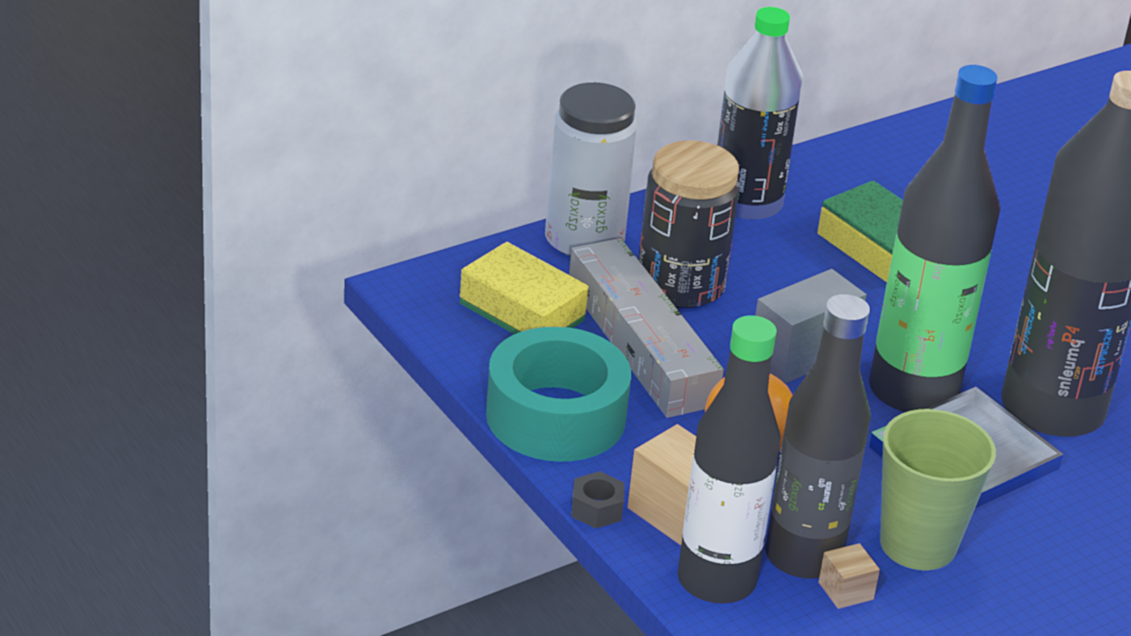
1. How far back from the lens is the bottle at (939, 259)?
I'd say 6.2 feet.
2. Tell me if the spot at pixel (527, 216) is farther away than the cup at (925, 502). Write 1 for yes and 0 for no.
1
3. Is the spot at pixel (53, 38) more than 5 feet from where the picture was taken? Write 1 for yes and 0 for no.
1
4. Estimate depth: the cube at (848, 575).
It's about 5.8 feet away.
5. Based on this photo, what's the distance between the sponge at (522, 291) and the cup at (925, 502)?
Somewhere around 1.4 feet.
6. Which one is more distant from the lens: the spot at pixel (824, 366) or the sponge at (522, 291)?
The farther one is the sponge at (522, 291).
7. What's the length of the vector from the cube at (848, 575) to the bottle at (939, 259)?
It comes to 0.9 feet.
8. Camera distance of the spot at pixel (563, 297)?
Approximately 6.6 feet.
